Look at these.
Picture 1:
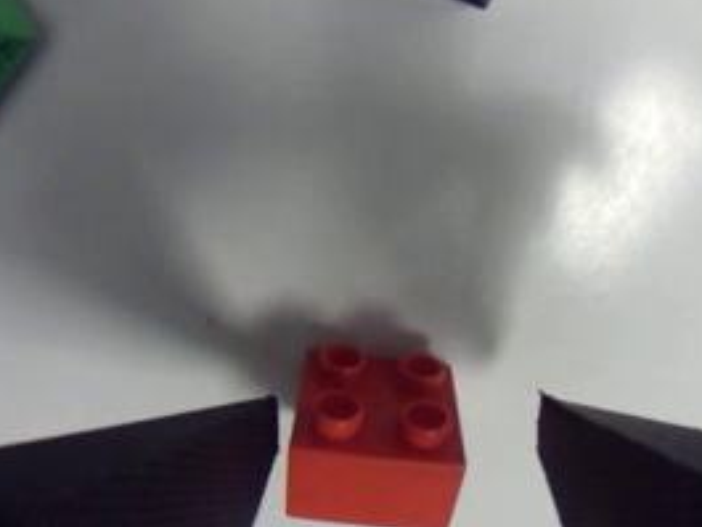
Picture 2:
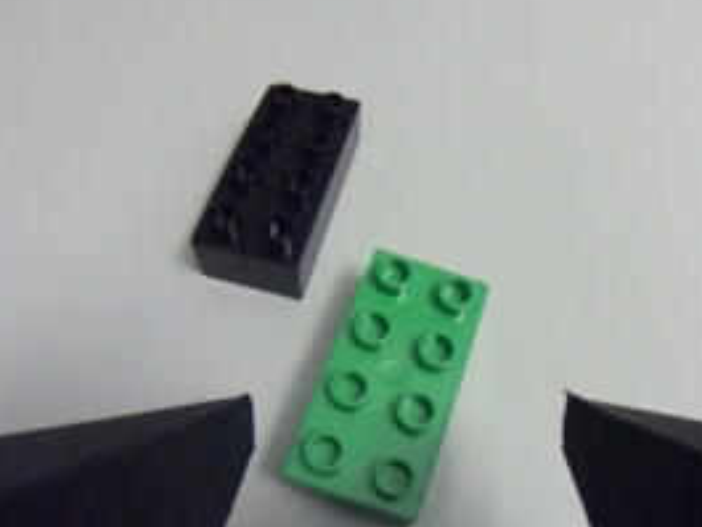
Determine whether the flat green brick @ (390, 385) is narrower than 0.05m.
Yes.
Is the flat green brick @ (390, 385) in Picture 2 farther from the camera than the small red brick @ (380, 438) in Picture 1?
Yes.
